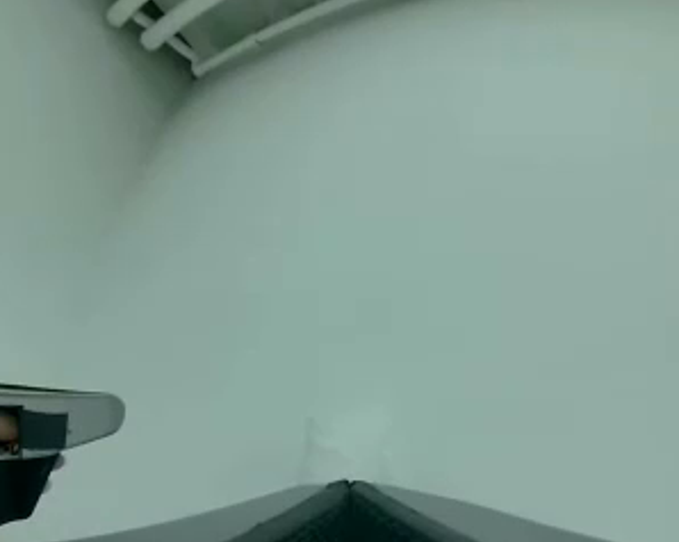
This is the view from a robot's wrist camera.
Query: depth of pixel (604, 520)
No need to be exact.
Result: The depth is 25 centimeters.
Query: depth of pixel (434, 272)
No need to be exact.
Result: The depth is 51 centimeters.
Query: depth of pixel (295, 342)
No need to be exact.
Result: The depth is 55 centimeters.
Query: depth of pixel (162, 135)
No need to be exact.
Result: The depth is 138 centimeters.
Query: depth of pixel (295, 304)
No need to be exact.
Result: The depth is 60 centimeters.
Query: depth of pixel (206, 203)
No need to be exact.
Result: The depth is 91 centimeters.
